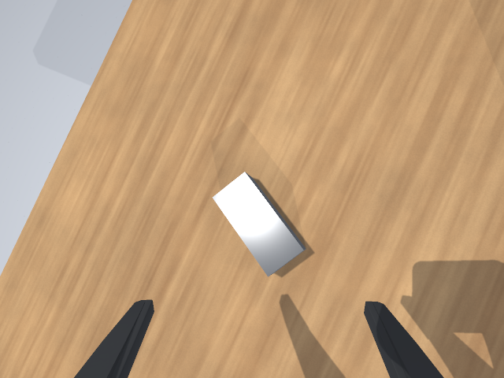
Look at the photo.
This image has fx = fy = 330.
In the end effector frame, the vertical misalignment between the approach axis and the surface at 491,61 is 74 millimeters up.
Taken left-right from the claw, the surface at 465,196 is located 125 millimeters right.
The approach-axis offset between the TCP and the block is 95 millimeters.
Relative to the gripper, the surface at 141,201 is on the left.
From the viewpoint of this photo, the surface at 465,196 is 201 millimeters away.
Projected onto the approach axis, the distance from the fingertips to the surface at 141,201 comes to 139 millimeters.
